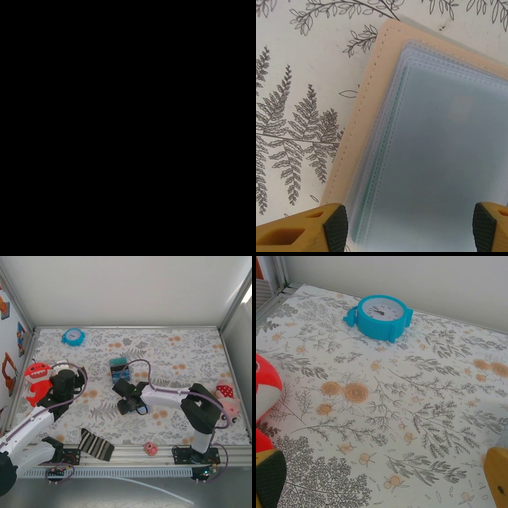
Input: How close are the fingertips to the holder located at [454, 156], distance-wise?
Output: 3.1 centimeters
